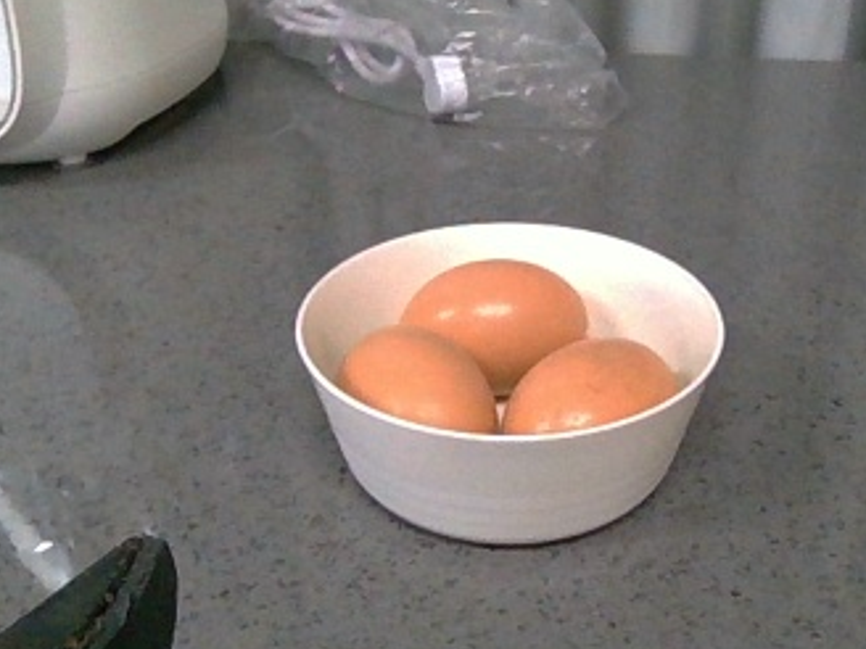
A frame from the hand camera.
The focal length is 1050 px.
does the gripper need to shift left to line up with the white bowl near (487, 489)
yes
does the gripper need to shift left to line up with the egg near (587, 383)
no
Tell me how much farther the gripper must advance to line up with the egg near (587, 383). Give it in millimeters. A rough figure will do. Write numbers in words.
one hundred fifty-two millimetres
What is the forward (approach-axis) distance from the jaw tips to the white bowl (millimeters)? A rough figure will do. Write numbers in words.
one hundred thirty-one millimetres
